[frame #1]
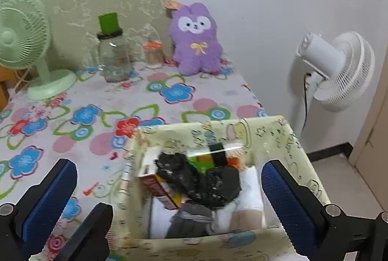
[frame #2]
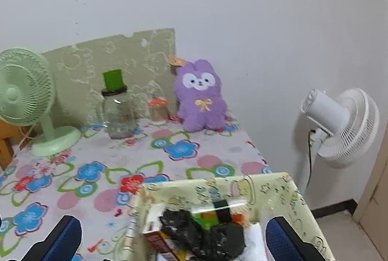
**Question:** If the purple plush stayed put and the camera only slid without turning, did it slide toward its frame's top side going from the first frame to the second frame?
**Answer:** yes

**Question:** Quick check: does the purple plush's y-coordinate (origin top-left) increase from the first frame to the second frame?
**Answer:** yes

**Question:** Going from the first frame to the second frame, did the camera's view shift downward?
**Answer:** no

